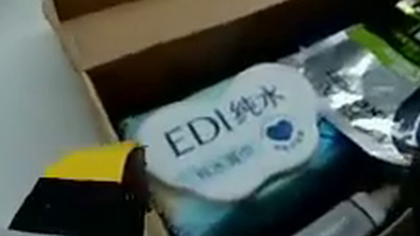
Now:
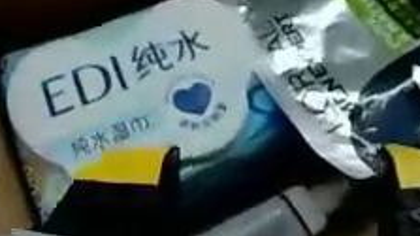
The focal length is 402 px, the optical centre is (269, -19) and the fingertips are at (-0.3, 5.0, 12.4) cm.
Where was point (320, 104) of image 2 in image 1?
[369, 126]
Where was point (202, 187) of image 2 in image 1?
[290, 195]
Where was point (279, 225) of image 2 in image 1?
[352, 221]
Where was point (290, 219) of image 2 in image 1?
[360, 216]
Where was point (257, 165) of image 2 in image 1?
[329, 174]
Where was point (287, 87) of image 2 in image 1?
[343, 118]
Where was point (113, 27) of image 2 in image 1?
[211, 90]
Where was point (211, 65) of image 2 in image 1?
[288, 107]
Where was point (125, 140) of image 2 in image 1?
[236, 164]
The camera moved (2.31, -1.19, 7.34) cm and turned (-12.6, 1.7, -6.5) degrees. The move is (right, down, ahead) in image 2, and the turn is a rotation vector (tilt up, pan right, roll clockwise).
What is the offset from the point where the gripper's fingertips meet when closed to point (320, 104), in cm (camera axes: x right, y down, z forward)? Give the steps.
Match in image 1: (369, 126)
Lens distortion: too large to triangulate
Depth by eye ≈ 16.5 cm
Right of the camera ≈ 2.2 cm
Down from the camera ≈ 5.3 cm
From the fingertips = (right, down, depth) − fingertips = (2.2, 5.3, 16.5) − (-0.3, 5.0, 12.4) = (2.5, 0.3, 4.1) cm
Is that point where the fingertips would close? no
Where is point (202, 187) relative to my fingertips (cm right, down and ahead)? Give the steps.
Match in image 1: (290, 195)
Lens distortion: large, but it has little effect on this depth
Corrected for the turn = (290, 195) rotated by (12.6, -1.7, 6.5) degrees = (259, 92)
Disparity in y = 92 − 187 = -95 px
Pixels from centre = 92 − (-19) = 111 px
Depth = (focal length × move down − pixels from centre × move ahead) ÷ disparity = (402 × (-1.19) − 111 × 7.34) ÷ (-95) = (-478.38 − 814.74) ÷ (-95) = -1293.12 ÷ (-95) = 13.6 cm
Right of the camera ≈ -2.5 cm
Down from the camera ≈ 7.8 cm
From the fingertips = (right, down, depth) − fingertips = (-2.5, 7.8, 13.6) − (-0.3, 5.0, 12.4) = (-2.2, 2.8, 1.2) cm
Is that point where the fingertips would close? no
